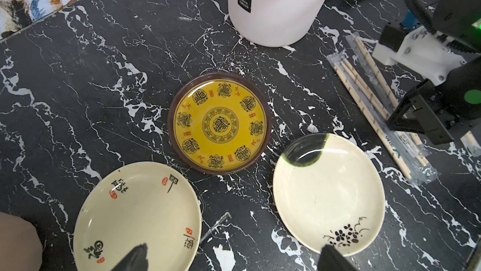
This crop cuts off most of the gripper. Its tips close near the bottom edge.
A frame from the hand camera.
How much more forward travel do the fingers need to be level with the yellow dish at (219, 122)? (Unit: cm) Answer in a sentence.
The axial distance from the jaws to the yellow dish at (219, 122) is 23.1 centimetres.
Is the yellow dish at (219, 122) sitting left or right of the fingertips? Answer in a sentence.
Relative to the end effector, the yellow dish at (219, 122) falls on the left.
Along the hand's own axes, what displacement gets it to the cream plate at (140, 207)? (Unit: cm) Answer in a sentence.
Move the gripper 12.1 centimetres to the left, 11.3 centimetres down and 14.4 centimetres forward.
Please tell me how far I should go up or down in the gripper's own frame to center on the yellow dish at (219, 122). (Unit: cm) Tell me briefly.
It's 4.1 centimetres down in the gripper's frame.
